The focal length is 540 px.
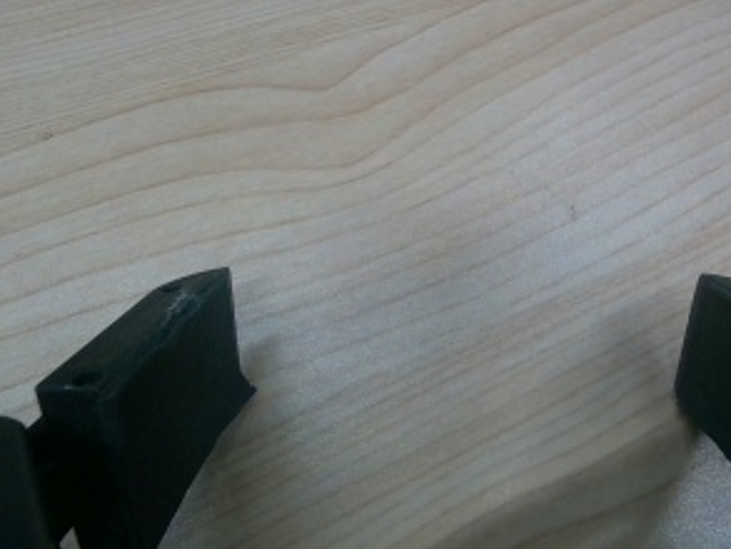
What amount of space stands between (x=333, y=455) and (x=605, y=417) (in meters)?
0.049

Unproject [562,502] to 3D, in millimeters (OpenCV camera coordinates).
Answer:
(33, 39, 88)

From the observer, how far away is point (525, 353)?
3.98 inches

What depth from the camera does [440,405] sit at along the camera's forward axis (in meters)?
0.098

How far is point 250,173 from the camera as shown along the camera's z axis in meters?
0.125

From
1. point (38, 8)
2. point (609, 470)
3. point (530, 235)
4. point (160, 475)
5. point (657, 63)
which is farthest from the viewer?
point (38, 8)

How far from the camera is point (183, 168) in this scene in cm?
12.7

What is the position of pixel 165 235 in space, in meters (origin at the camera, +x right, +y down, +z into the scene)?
(-0.042, -0.008, 0.119)

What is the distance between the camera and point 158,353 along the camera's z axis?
0.067 meters

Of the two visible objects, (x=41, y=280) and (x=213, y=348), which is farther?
(x=41, y=280)

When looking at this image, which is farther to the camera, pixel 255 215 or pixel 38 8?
pixel 38 8

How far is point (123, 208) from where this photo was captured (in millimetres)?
123

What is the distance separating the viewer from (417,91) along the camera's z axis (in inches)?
5.27

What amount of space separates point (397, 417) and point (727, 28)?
0.445 feet

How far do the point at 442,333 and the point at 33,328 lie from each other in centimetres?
8.0

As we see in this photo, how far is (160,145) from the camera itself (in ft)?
0.429

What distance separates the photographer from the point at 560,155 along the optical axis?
122mm

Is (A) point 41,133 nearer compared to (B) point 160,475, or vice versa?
(B) point 160,475

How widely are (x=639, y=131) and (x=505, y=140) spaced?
0.107 ft

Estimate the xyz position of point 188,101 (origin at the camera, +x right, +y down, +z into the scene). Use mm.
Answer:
(-43, -42, 137)

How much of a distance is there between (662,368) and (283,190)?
86 mm

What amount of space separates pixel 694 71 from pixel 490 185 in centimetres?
6.6

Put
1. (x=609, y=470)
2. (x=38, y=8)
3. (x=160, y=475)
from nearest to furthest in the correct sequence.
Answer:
(x=160, y=475), (x=609, y=470), (x=38, y=8)
